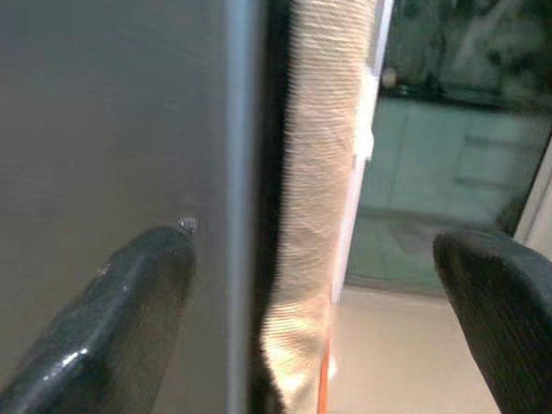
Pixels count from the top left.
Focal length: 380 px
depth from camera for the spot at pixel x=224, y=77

10.7 cm

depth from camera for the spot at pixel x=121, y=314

6.2 cm

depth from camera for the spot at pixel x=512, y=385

6.7 cm

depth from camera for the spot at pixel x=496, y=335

7.2 cm

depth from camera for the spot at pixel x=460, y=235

8.8 cm

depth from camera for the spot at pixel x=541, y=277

6.4 cm

